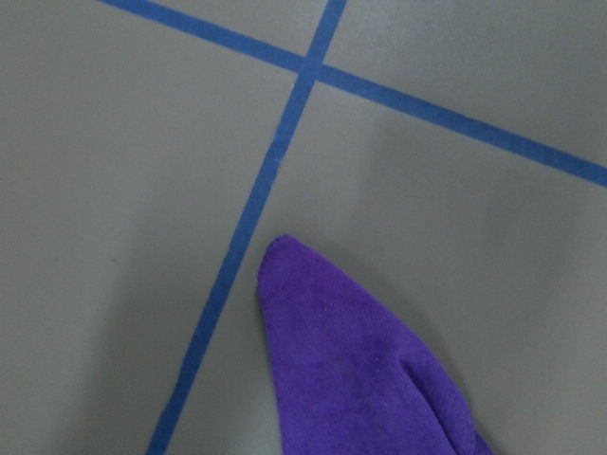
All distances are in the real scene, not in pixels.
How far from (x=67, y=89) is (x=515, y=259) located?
0.868ft

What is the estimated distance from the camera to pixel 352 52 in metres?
0.24

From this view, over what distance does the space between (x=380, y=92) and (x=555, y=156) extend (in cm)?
10.0

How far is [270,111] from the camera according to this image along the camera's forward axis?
9.53 inches

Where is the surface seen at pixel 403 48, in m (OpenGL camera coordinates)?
(0.054, 0.097, -0.240)

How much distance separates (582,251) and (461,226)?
0.07 meters

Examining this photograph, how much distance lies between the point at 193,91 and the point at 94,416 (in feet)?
0.62

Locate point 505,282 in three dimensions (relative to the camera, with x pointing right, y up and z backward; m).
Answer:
(0.107, -0.031, -0.235)

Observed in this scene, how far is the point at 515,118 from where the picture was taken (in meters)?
0.24

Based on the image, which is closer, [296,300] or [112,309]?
[296,300]

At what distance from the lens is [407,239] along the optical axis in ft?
0.78

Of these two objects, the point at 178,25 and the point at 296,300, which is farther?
the point at 178,25

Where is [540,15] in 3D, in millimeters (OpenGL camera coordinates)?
(128, 115, -237)

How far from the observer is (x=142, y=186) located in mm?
244

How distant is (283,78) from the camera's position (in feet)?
0.79

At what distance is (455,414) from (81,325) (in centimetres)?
20.5

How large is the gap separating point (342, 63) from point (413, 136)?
0.185 ft

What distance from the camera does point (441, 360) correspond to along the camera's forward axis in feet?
0.78

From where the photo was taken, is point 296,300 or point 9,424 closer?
point 296,300

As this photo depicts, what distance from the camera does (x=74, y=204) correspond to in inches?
9.66

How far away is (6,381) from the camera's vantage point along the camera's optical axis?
9.64 inches
